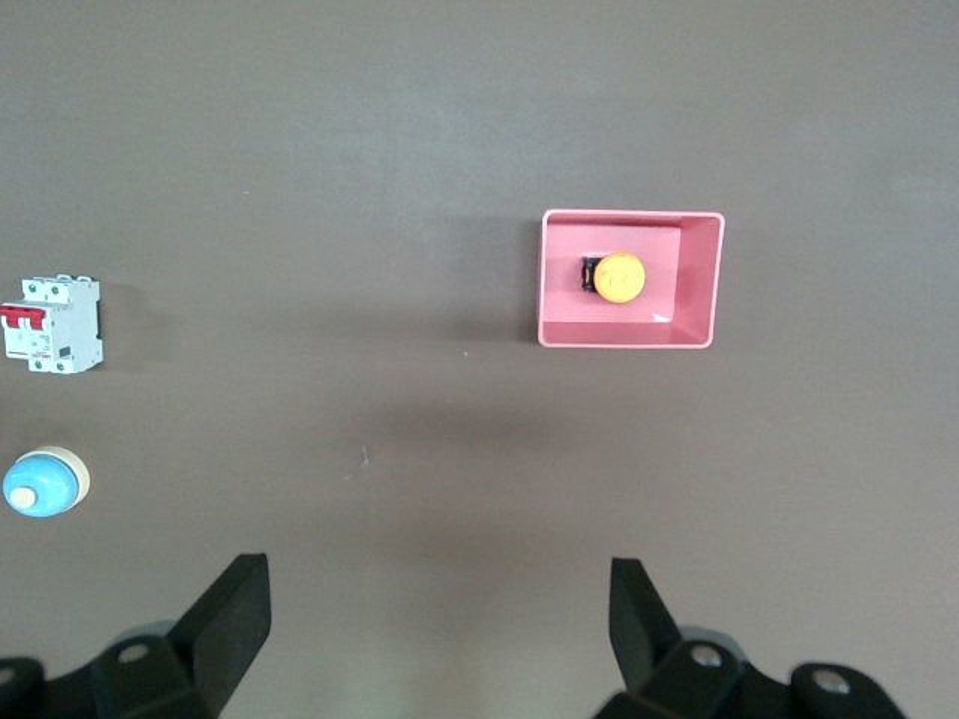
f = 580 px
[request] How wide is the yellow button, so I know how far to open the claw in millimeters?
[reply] roughly 40 millimetres
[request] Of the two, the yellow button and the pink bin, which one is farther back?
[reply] the pink bin
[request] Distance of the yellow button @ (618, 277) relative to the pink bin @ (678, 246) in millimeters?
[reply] roughly 116 millimetres
